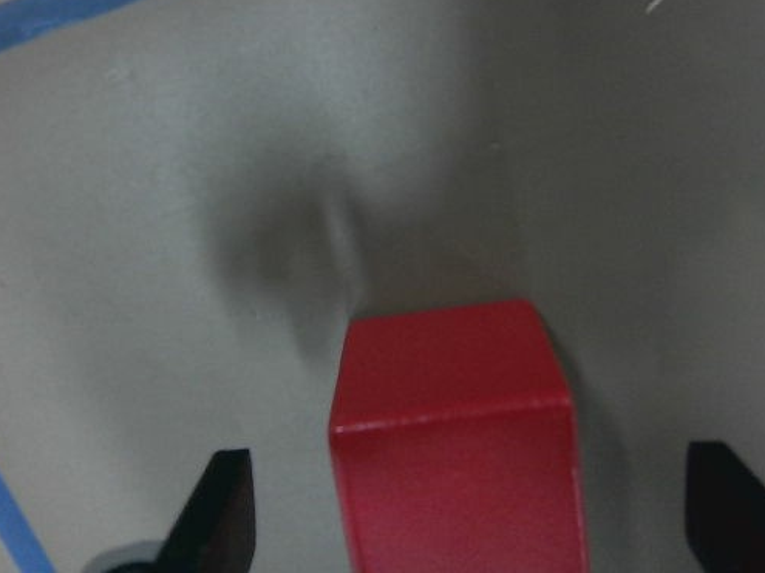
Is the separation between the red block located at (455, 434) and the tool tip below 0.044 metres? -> yes
